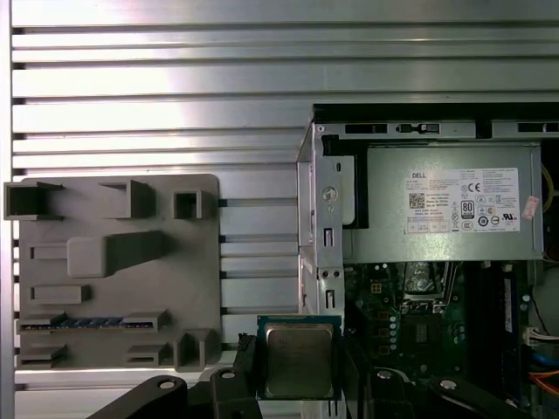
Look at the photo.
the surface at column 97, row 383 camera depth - 0.38 meters
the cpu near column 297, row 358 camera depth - 0.15 meters
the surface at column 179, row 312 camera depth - 0.38 meters
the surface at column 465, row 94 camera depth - 0.39 meters
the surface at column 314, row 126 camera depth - 0.22 meters
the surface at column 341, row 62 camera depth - 0.39 meters
